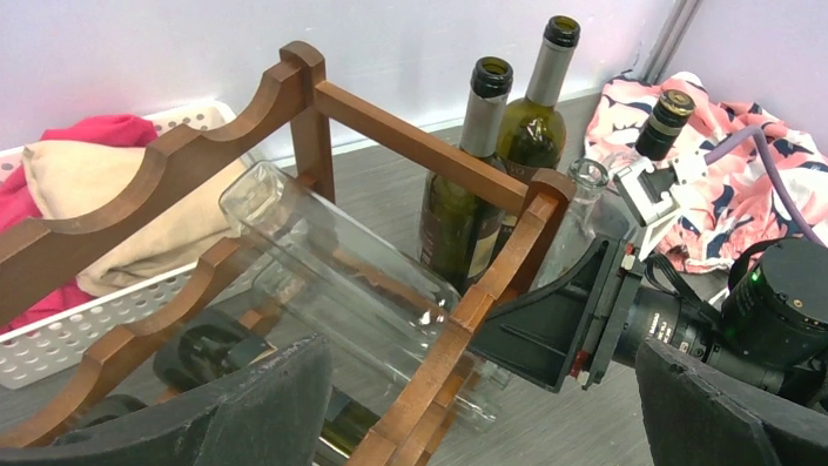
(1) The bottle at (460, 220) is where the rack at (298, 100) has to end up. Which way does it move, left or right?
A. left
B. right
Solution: B.
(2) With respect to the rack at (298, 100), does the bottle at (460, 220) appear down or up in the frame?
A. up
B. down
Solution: B.
